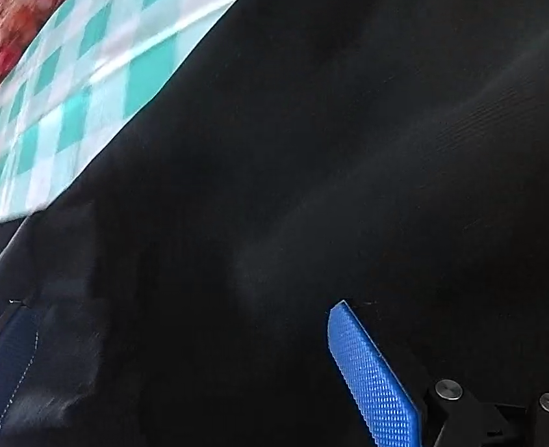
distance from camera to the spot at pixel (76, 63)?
around 36.0 centimetres
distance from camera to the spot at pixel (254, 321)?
around 16.6 centimetres
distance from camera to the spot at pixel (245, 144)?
around 17.6 centimetres
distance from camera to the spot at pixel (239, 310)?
around 17.1 centimetres
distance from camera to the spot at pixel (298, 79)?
around 16.4 centimetres
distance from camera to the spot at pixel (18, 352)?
around 8.4 centimetres
